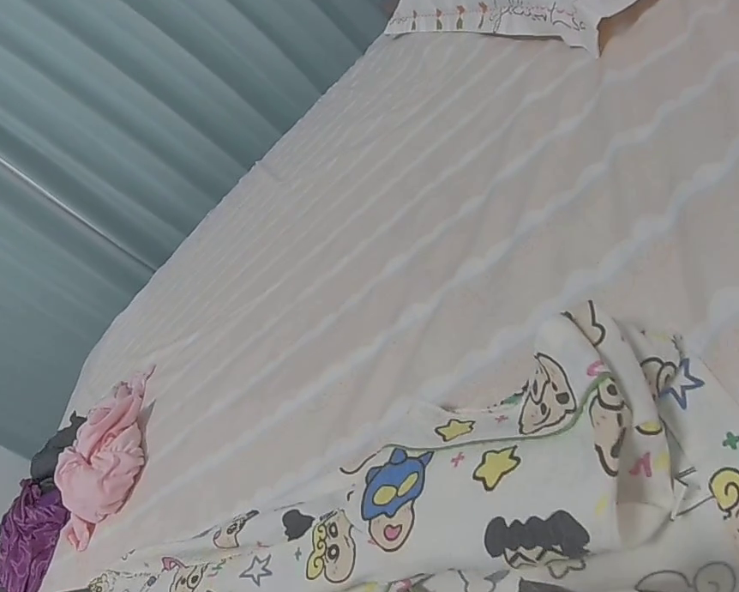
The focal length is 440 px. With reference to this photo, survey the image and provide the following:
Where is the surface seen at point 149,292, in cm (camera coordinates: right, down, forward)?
(-69.4, -2.8, 130.9)

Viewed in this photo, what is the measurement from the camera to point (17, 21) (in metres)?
1.11

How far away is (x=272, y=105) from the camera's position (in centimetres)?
150.4

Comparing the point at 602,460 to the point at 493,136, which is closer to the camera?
the point at 602,460

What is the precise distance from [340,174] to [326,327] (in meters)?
0.33

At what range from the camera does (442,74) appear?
25.47 inches

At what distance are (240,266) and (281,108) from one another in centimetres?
97.6

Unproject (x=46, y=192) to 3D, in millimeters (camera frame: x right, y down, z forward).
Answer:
(-1202, -443, 1423)

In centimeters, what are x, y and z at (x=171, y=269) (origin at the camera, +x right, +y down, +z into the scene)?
(-59.0, -9.2, 125.7)

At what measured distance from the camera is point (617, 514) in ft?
0.50

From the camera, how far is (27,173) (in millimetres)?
1374

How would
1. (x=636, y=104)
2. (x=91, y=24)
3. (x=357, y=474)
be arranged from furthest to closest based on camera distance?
(x=91, y=24)
(x=636, y=104)
(x=357, y=474)

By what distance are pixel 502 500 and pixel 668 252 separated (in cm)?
17.2

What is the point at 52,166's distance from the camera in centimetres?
139.3

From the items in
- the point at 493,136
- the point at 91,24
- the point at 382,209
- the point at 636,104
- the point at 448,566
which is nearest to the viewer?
the point at 448,566

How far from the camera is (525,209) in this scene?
0.34 m

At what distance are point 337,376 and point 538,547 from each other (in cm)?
23.7

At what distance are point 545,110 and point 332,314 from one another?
0.28 m

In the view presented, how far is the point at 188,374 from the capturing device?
2.024 ft

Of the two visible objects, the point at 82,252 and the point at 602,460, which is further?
the point at 82,252

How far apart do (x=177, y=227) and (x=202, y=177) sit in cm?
23.1

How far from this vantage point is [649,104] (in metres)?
0.32

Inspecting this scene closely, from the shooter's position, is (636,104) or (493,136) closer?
(636,104)
